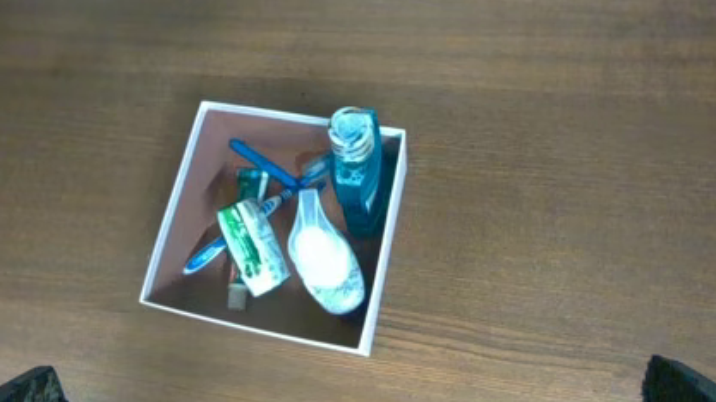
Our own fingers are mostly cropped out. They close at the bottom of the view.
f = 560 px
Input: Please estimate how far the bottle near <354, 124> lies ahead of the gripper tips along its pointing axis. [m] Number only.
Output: 0.31
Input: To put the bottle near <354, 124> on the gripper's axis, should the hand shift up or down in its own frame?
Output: down
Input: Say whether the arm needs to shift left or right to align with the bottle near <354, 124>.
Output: right
